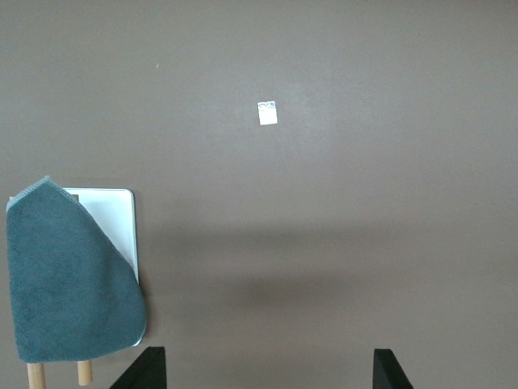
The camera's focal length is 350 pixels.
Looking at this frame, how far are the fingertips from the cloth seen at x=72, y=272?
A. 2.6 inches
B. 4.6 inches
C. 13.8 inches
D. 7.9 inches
C.
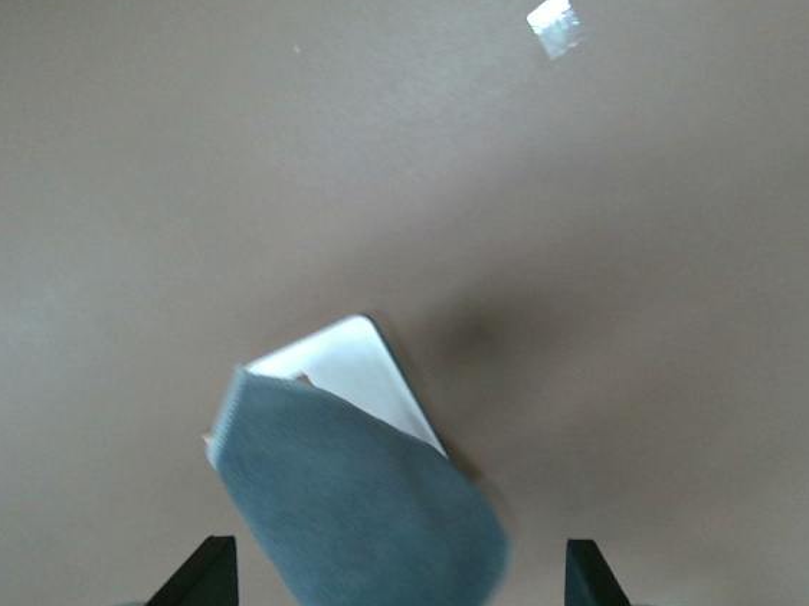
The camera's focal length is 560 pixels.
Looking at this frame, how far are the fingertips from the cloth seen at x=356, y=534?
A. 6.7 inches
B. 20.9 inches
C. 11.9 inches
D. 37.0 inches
A.
